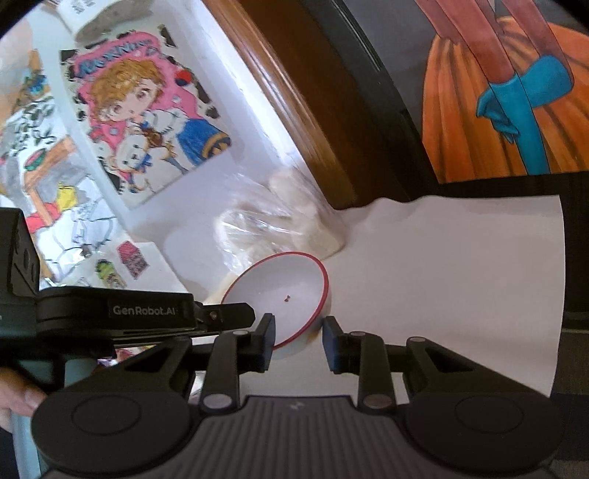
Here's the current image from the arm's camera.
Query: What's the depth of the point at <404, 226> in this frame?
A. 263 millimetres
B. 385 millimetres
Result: B
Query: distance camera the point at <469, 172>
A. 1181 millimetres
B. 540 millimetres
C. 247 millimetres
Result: B
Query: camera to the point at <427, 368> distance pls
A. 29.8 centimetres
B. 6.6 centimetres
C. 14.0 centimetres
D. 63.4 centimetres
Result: B
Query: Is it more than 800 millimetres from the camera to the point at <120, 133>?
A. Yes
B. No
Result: B
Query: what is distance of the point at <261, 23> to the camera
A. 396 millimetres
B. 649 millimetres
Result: A
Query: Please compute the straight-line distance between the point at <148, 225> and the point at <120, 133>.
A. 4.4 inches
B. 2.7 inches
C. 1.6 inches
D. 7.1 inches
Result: D
